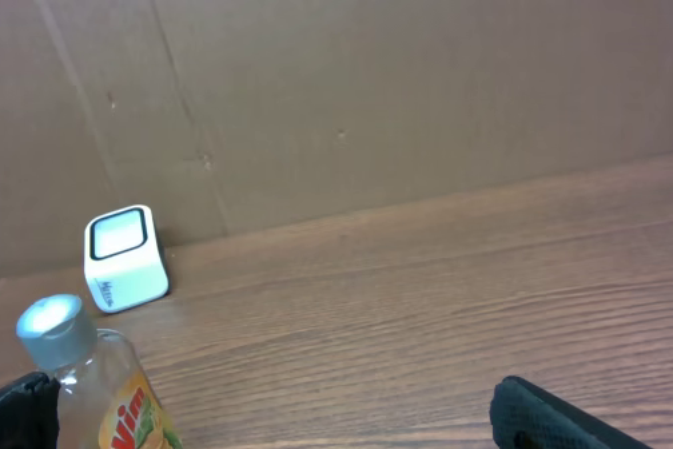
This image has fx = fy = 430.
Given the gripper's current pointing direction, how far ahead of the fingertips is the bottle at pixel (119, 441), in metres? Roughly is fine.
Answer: 0.09
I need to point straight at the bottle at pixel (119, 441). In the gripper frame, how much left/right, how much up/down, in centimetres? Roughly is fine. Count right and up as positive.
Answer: (-9, -12)
